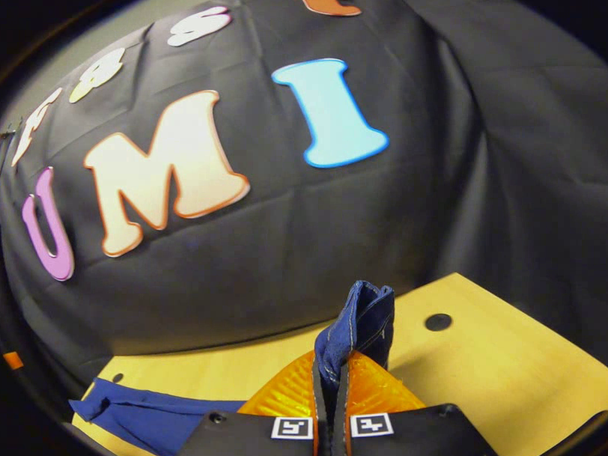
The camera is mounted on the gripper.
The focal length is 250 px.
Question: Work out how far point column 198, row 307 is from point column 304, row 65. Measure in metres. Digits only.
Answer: 0.641

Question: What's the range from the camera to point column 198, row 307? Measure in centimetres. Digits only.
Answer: 45.6

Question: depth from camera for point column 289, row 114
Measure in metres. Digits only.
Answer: 0.427

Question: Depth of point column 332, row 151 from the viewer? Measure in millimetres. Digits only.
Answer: 434

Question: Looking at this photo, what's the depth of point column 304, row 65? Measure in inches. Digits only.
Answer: 16.5

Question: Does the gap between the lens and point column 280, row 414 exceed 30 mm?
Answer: Yes.

